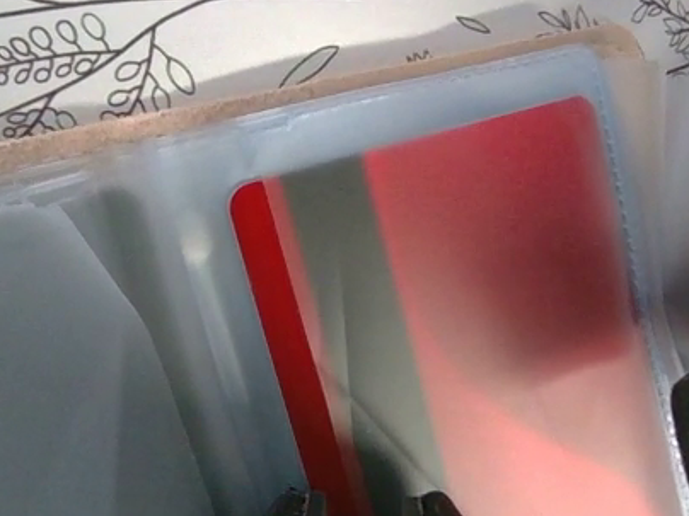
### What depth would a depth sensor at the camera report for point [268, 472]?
Approx. 3.7 inches

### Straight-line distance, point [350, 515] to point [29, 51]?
Approx. 2.8 inches

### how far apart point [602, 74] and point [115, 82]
Approx. 2.9 inches

